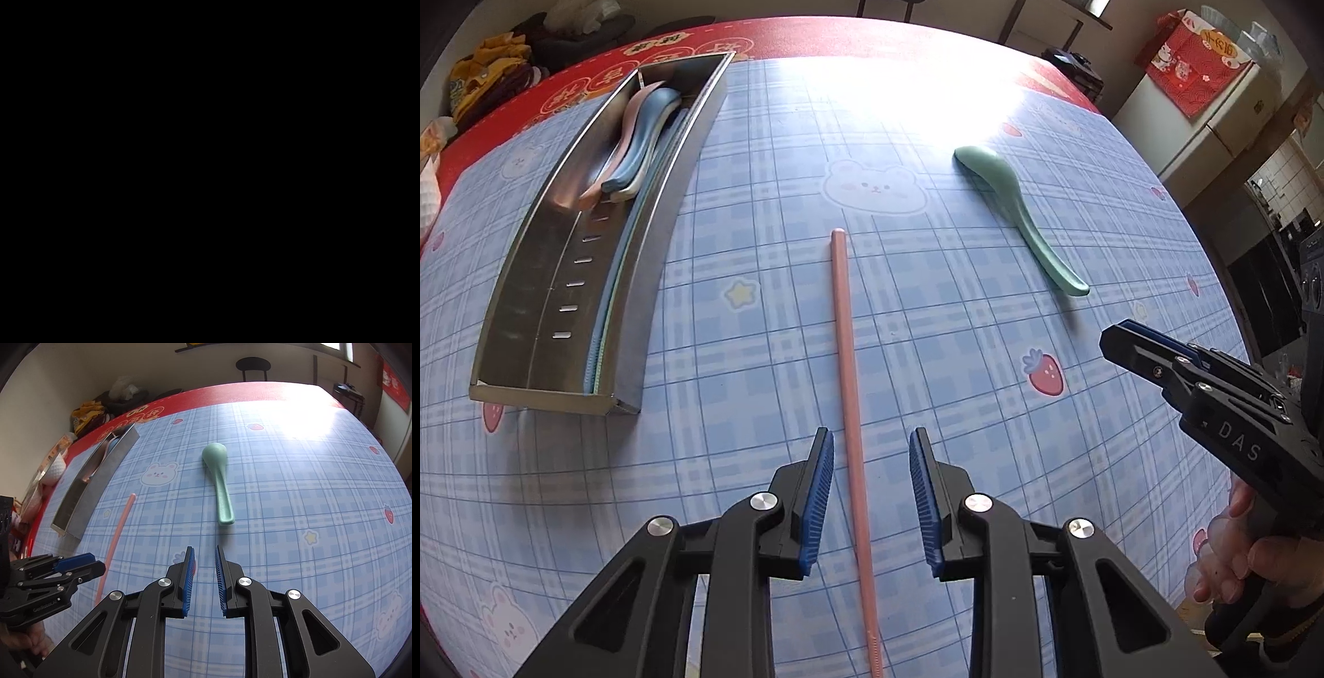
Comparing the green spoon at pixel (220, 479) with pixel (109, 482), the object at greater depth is pixel (109, 482).
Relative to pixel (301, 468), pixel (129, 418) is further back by 27.3 centimetres.
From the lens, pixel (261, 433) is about 23.1 centimetres away.
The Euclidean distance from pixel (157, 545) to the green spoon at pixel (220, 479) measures 11.0 centimetres.
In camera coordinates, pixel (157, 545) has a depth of 17.9 centimetres.
